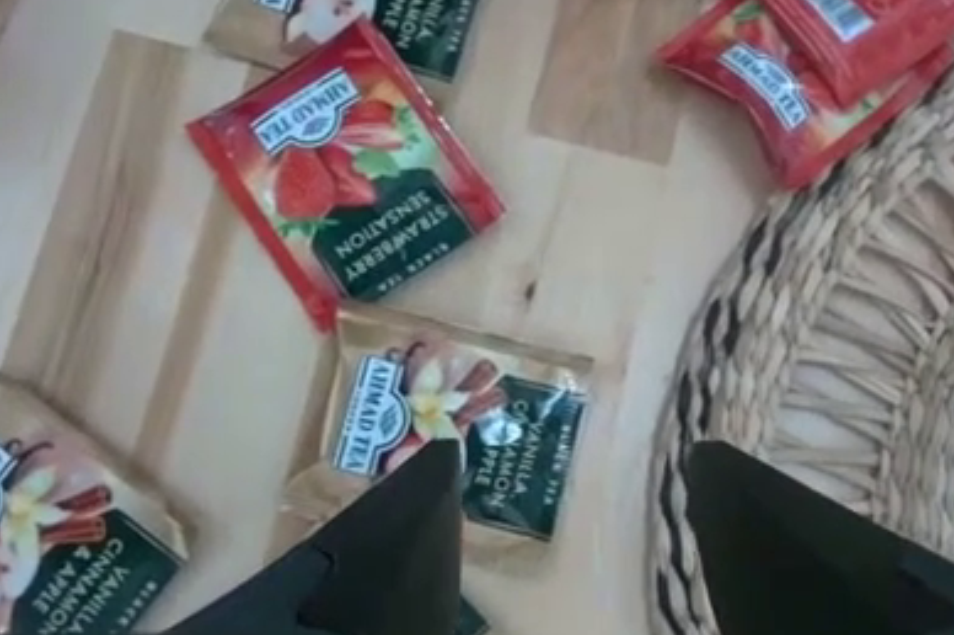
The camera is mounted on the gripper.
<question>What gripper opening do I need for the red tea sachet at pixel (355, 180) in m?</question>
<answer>0.063 meters</answer>
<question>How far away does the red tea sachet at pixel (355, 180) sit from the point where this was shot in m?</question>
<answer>0.233 meters</answer>
